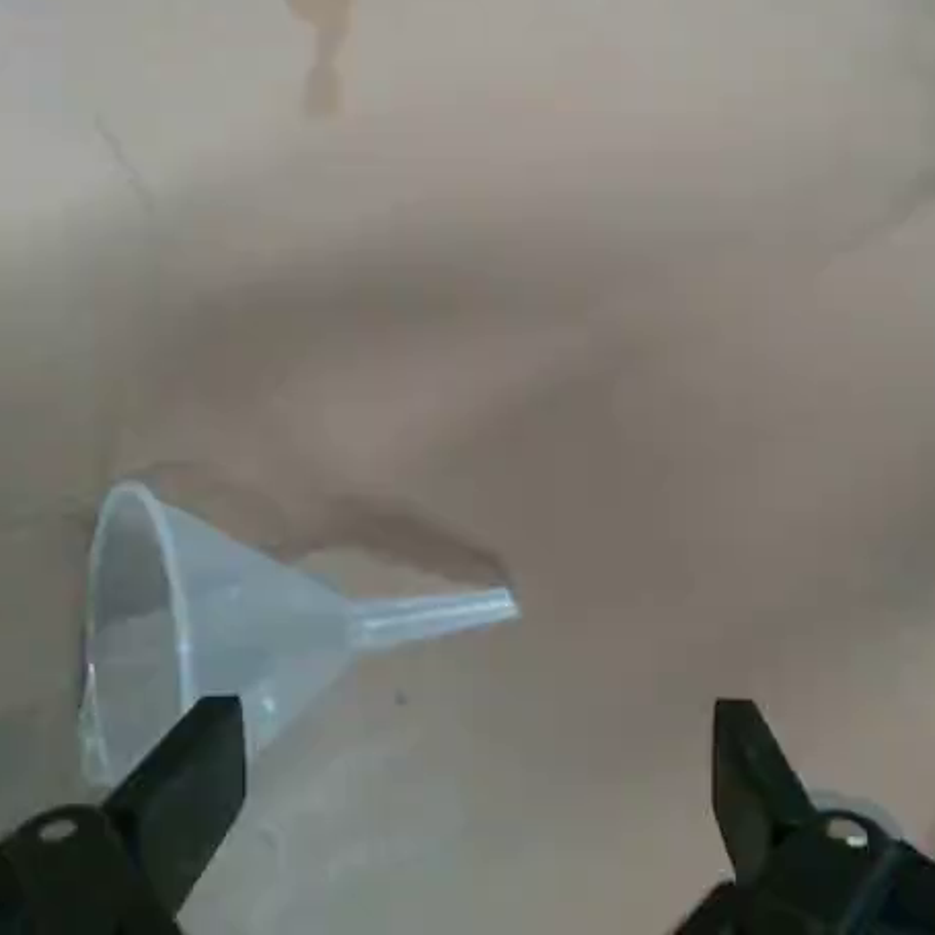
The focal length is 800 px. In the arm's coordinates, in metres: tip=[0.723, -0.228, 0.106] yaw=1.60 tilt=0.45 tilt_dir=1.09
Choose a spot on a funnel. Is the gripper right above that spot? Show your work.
Funnel: at (196, 615)
Going straight down, the gripper lands at: (371, 510)
Error right in the picture ≈ -0.056 m
Error up in the picture ≈ -0.024 m
Picture right, in the arm's axes = (cos(yaw), sin(yaw)) = (cos(1.60), sin(1.60)) = (-0.029, 1.000)
Picture up, in the arm's axes = (-sin(yaw), cos(yaw)) = (-1.000, -0.029)
Move = error right × picture right + error up × picture up = -0.056 × (-0.029, 1.000) + (-0.024) × (-1.000, -0.029) = (0.026, -0.055) m
Target = tip + move = (0.723, -0.228) + (0.026, -0.055) = (0.749, -0.283) m
Length of the move = √(0.026² + (-0.055)²) = 0.061 m
Lined up (within 0.02 m)? 0.061 ≥ 0.02, so no
